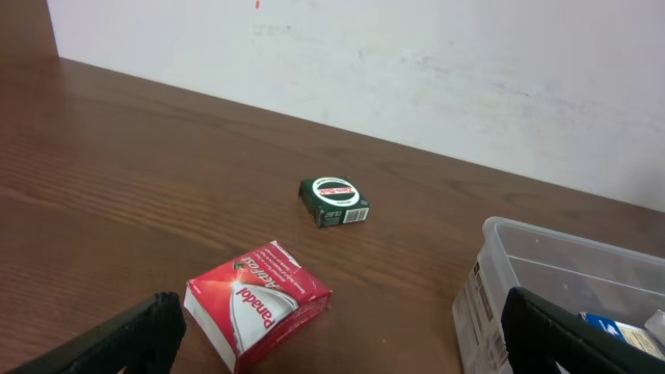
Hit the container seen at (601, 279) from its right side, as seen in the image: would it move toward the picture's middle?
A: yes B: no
A
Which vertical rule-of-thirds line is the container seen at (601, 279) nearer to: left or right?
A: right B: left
A
